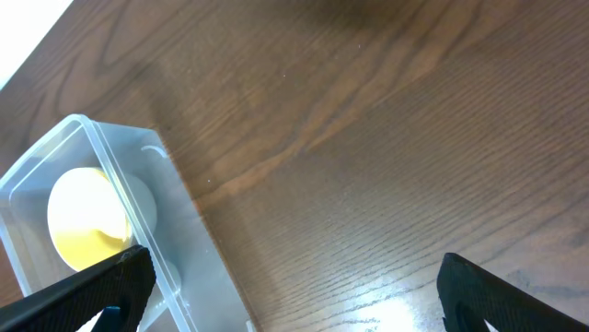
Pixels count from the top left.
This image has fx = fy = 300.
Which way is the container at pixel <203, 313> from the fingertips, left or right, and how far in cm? 10.8 to the left
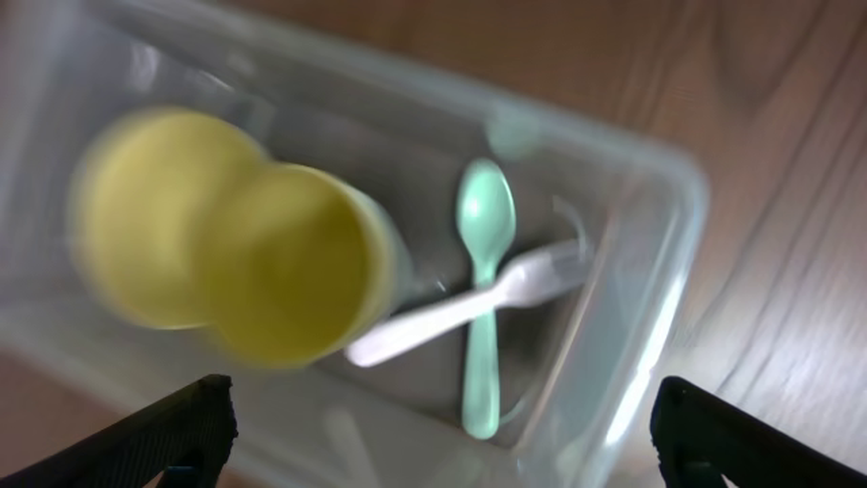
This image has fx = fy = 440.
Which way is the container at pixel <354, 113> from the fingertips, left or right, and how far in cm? 5.7 to the left
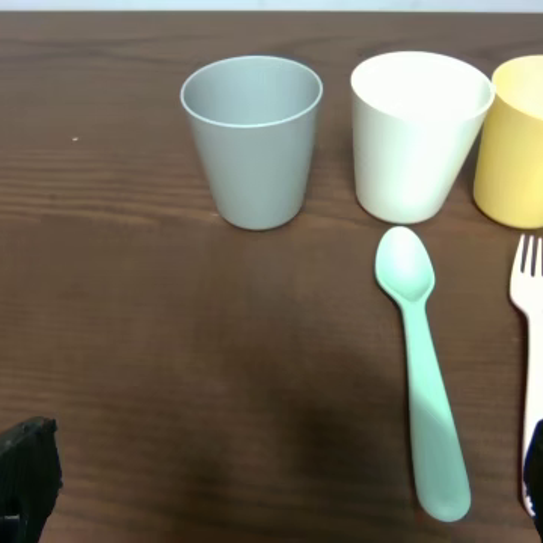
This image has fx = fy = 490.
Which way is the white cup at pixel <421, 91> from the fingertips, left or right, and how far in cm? 8.5 to the right
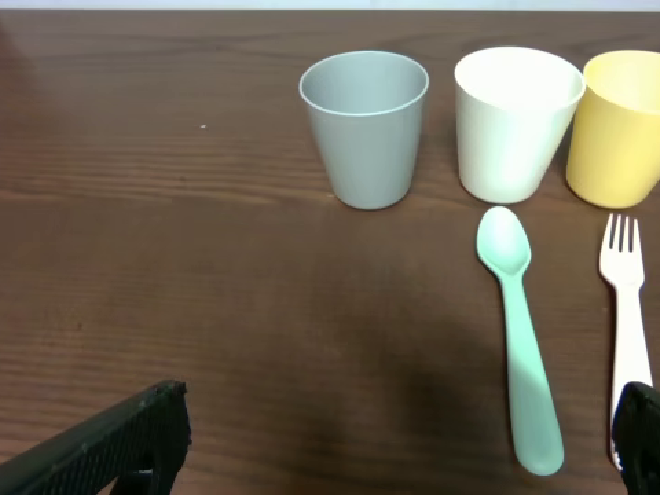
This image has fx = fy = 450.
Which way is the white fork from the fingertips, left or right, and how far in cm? 13.8 to the right
